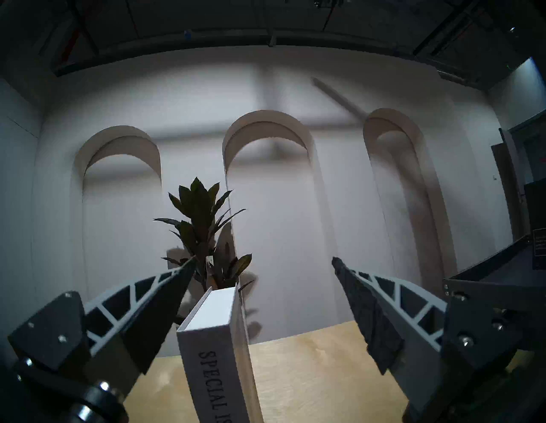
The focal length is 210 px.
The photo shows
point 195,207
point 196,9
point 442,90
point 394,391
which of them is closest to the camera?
point 394,391

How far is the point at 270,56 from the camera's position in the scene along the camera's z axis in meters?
1.891

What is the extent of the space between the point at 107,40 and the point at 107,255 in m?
3.783

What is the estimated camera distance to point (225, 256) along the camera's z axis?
1.483m

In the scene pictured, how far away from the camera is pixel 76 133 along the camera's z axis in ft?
4.919

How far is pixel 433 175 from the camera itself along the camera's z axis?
6.349 feet

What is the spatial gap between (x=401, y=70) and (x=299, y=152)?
1.715 m

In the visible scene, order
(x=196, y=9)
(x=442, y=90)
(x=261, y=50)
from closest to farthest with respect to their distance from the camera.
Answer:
(x=261, y=50) < (x=442, y=90) < (x=196, y=9)

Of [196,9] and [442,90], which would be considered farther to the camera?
[196,9]

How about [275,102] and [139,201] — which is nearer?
[139,201]

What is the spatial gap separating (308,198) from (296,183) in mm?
178

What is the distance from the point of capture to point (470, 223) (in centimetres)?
184.7

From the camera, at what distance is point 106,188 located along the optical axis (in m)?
1.641

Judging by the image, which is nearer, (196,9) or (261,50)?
(261,50)

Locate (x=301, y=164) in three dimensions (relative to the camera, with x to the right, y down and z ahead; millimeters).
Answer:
(322, -423, 1924)

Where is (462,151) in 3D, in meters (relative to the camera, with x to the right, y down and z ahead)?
(2.282, -0.678, 2.022)

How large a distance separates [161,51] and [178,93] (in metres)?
0.634

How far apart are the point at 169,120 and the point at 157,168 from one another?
417mm

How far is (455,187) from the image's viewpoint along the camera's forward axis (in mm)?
1902

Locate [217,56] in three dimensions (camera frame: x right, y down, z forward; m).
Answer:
(-0.480, -1.461, 1.813)

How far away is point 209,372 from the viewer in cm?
13.9

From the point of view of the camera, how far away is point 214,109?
1708 mm

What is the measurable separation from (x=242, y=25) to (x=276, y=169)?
3199 mm
